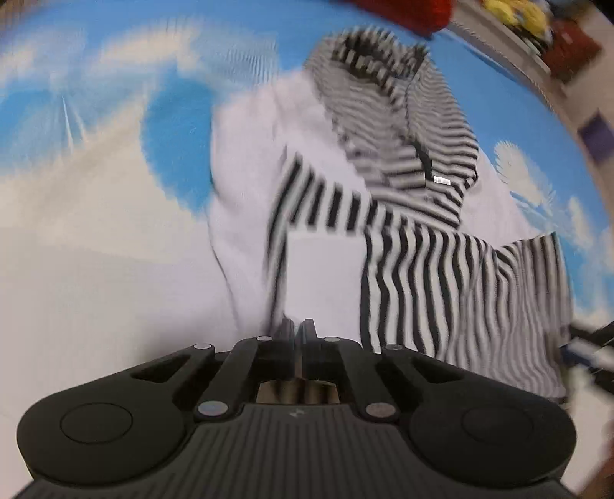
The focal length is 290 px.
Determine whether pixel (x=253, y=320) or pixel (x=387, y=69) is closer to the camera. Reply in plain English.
Pixel (x=253, y=320) is closer.
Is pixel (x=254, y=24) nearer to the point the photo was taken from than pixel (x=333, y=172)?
No
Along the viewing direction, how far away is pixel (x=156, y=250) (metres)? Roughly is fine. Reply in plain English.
Roughly 0.19 metres.
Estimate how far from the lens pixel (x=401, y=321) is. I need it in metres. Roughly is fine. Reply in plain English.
About 0.21 metres from the camera.
